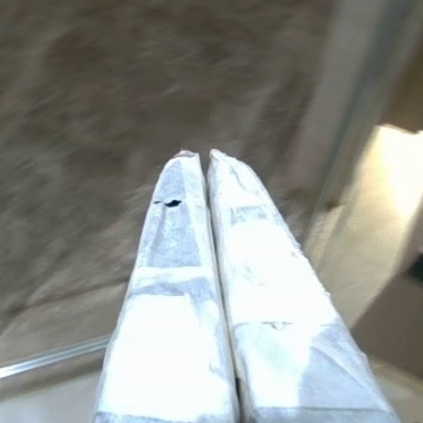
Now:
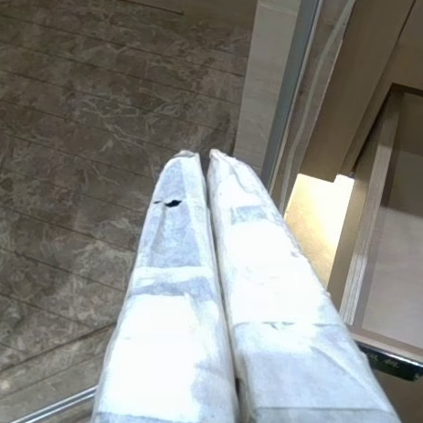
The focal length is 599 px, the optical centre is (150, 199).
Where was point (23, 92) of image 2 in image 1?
[87, 31]
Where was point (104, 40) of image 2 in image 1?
out of view
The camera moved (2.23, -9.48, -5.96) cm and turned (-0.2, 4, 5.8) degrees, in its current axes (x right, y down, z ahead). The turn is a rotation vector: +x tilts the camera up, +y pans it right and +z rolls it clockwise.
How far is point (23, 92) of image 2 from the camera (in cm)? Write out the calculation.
In image 1: (87, 31)
Lens distortion: small
Without the rotation = (87, 31) rotated by (0.2, -4, -5.8) degrees = (27, 36)
Disparity in y = 36 − 92 = -56 px
Pixels from centre = 36 − 199 = -163 px
Depth = (focal length × move down − pixels from centre × move ahead) / disparity = (599 × (-9.48) − (-163) × (-5.96)) / (-56) = (-5678.52 − 971.48) / (-56) = -6650 / (-56) = 118.8 cm
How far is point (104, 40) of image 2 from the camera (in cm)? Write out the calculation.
In image 1: out of view, so can't triangulate
Depth by eye ≈ 127.1 cm
